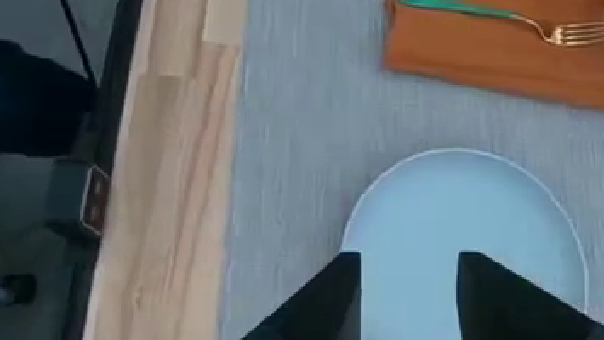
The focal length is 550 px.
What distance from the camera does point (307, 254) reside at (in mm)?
428

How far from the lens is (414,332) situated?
41.3 cm

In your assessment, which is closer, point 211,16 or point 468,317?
point 468,317

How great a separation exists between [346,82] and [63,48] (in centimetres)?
104.9

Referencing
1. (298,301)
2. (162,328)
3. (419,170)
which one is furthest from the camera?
(419,170)

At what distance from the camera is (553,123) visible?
1.587 ft

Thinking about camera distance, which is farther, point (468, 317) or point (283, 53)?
point (283, 53)

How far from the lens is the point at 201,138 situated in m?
0.45

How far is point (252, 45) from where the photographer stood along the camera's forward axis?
48.3 cm

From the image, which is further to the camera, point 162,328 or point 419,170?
point 419,170

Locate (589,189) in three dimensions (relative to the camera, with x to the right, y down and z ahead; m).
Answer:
(0.255, 0.017, 0.465)

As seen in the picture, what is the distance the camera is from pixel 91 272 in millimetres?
411

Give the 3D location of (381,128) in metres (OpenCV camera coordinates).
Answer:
(0.069, -0.035, 0.467)

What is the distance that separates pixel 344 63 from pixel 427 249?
0.18m

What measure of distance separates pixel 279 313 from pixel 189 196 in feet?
1.21

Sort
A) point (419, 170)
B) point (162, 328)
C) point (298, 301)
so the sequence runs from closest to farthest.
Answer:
point (298, 301)
point (162, 328)
point (419, 170)

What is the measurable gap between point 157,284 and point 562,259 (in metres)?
0.32

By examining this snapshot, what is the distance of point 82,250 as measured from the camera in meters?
0.41

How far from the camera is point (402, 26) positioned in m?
0.47

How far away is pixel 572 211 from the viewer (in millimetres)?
457

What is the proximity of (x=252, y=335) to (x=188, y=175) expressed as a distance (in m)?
0.38

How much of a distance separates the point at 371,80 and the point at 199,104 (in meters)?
0.15

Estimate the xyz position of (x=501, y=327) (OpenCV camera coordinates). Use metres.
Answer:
(0.029, 0.023, 0.078)
